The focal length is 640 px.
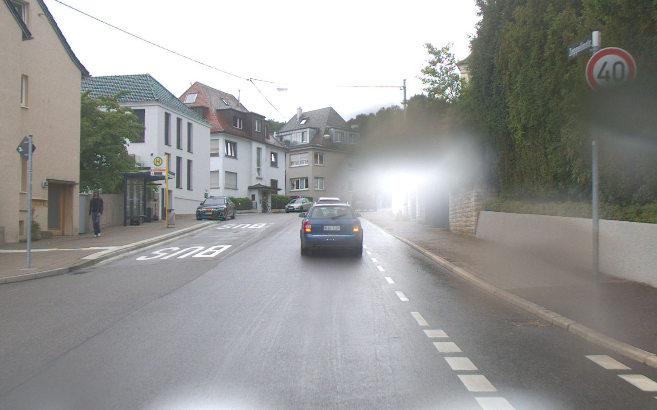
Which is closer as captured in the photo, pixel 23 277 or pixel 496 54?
pixel 23 277

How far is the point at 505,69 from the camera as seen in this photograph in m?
18.1

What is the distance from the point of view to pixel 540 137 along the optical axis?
16.4m

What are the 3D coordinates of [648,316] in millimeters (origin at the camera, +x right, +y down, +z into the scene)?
(3949, 1318, 7828)

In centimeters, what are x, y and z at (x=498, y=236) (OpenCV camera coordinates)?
(526, 92, 1967)

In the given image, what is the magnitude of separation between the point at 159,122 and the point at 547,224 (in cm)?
3571

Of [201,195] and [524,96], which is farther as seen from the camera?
[201,195]

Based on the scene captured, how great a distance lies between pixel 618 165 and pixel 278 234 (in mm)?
15413

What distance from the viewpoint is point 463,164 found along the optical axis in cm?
2306

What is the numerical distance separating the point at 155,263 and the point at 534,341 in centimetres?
1144

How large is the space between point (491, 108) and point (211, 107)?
162 ft

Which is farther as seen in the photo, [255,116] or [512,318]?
[255,116]

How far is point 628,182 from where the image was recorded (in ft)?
41.0

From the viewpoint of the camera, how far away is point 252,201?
6724cm

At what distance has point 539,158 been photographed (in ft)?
55.1

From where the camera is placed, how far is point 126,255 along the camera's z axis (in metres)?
19.0

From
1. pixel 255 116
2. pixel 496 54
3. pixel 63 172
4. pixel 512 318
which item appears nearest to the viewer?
pixel 512 318

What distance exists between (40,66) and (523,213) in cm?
1990

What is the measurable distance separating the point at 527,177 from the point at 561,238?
3.86 metres

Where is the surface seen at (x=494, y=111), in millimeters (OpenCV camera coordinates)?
(5149, -2786, 19749)

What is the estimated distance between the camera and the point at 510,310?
9.07 metres

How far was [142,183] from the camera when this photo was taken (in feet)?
124

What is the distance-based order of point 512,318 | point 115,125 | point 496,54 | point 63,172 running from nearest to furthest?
point 512,318
point 496,54
point 63,172
point 115,125
